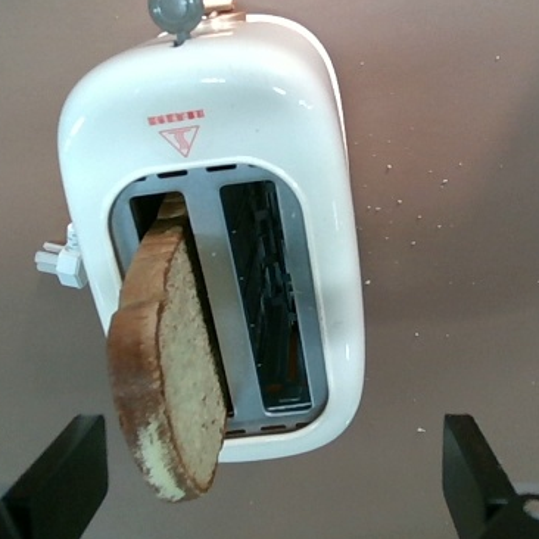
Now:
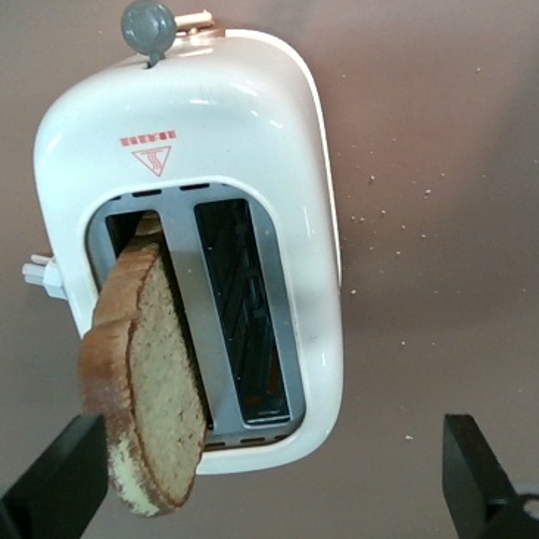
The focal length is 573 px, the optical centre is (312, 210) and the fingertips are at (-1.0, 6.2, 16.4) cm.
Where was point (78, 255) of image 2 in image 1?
[102, 238]
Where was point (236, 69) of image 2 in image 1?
[263, 49]
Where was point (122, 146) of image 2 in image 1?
[149, 125]
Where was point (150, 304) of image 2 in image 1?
[176, 286]
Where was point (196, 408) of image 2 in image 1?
[217, 395]
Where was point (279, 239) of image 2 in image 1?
[305, 221]
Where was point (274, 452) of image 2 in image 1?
[294, 440]
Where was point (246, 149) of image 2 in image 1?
[275, 129]
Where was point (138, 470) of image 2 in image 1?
[166, 453]
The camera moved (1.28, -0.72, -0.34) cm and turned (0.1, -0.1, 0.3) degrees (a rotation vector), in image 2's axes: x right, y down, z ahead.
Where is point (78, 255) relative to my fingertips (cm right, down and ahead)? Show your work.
Same point in image 1: (102, 238)
Lens distortion: small
Without the rotation = (102, 238) rotated by (-0.1, 0.1, -0.3) degrees = (103, 240)
Shift in x = 103 - 78 = 25 px
Pixels from centre = 103 - 312 = -209 px
Depth = (focal length × move right - pixels from centre × move ahead) / shift = (573 × 1.28 - (-209) × (-0.34)) / 25 = (733.44 - 71.06) / 25 = 662.38 / 25 = 26.5 cm
Right of the camera = (x - centre x) × depth / focal length = (78 - 312) × 26.5 / 573 = -10.8 cm
Down from the camera = (y - centre y) × depth / focal length = (255 - 210) × 26.5 / 573 = 2.1 cm
From the fingertips = (right, down, depth) - fingertips = (-10.8, 2.1, 26.5) - (-1.0, 6.2, 16.4) = (-9.8, -4.1, 10.1) cm
Between the fingers? no
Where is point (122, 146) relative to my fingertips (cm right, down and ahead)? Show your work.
Same point in image 1: (149, 125)
Lens distortion: small
Without the rotation = (149, 125) rotated by (-0.1, 0.1, -0.3) degrees = (150, 127)
Shift in x = 150 - 122 = 28 px
Pixels from centre = 150 - 312 = -162 px
Depth = (focal length × move right - pixels from centre × move ahead) / shift = (573 × 1.28 - (-162) × (-0.34)) / 28 = (733.44 - 55.08) / 28 = 678.36 / 28 = 24.2 cm
Right of the camera = (x - centre x) × depth / focal length = (122 - 312) × 24.2 / 573 = -8.0 cm
Down from the camera = (y - centre y) × depth / focal length = (146 - 210) × 24.2 / 573 = -2.7 cm
From the fingertips = (right, down, depth) - fingertips = (-8.0, -2.7, 24.2) - (-1.0, 6.2, 16.4) = (-7.0, -8.9, 7.8) cm
Between the fingers? no
